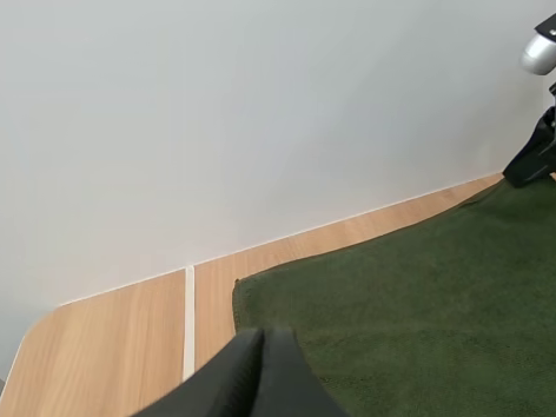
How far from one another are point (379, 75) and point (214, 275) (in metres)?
0.29

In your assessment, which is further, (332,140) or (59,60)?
(332,140)

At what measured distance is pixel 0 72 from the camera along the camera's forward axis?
40.6cm

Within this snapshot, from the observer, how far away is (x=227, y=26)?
0.40m

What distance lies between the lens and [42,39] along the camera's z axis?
393 millimetres

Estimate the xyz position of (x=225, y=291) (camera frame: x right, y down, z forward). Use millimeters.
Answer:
(-59, 95, 523)

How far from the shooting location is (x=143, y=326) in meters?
0.52

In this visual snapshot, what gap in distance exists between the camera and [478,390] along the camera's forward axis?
351 millimetres

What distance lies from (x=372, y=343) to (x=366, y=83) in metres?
0.25

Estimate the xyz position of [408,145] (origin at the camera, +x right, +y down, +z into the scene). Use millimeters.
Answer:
(146, -71, 508)

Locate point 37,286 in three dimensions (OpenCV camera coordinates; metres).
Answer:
(-0.294, 0.097, 0.578)

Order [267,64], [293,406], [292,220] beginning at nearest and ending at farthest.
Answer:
[293,406] → [267,64] → [292,220]

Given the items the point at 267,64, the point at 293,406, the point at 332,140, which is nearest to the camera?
the point at 293,406

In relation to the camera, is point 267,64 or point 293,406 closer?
point 293,406

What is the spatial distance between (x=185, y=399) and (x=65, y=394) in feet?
1.57

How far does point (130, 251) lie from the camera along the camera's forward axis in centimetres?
55.6

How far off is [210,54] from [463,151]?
0.30 metres

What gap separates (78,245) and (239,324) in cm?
21.6

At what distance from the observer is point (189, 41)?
1.335 ft

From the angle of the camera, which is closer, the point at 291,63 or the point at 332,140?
the point at 291,63

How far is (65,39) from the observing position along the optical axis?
0.40m

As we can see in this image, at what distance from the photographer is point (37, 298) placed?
592 mm

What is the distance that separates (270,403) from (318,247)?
1.497ft
